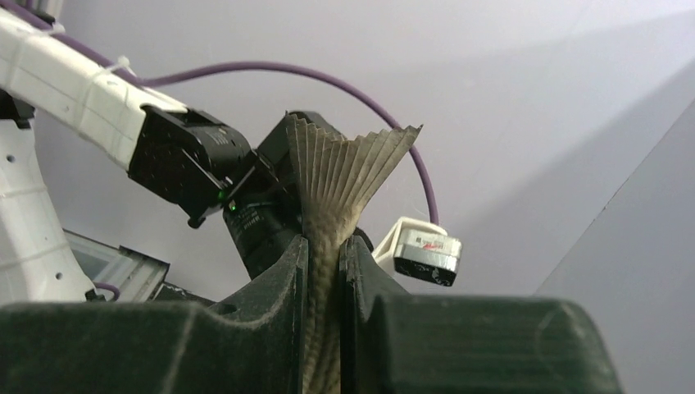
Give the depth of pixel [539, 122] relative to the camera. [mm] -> Around 649 mm.
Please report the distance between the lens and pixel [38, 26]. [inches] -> 12.0 in from the camera.
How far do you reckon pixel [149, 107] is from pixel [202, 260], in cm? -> 49.5 cm or so.
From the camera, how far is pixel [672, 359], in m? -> 0.539 m.
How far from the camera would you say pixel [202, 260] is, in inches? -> About 27.4 in from the camera.
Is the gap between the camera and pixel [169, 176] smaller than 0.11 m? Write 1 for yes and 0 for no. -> 0
